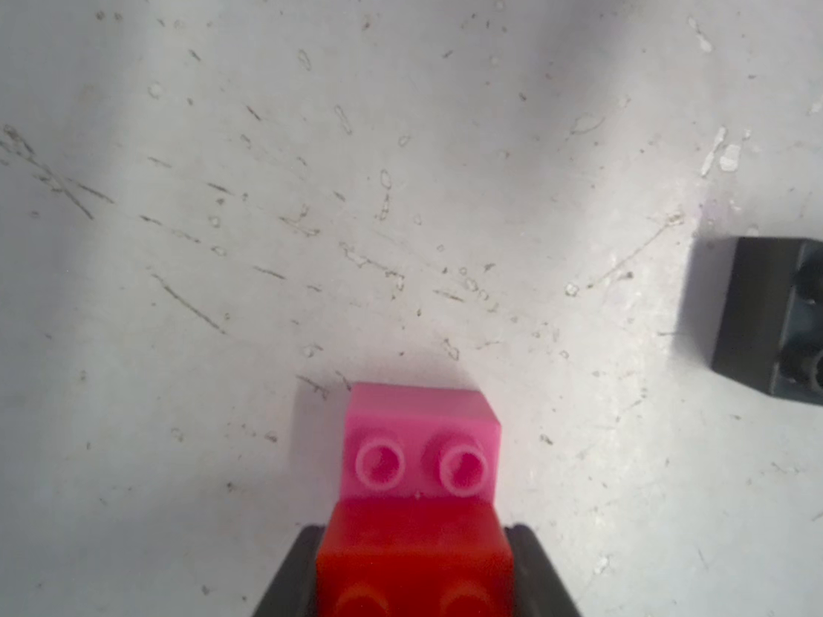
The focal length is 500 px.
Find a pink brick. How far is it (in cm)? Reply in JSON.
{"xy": [419, 443], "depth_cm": 9.8}
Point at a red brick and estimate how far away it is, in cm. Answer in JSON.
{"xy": [414, 604], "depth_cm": 7.6}
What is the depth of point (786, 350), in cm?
10.3
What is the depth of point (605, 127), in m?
0.12
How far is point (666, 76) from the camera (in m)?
0.12
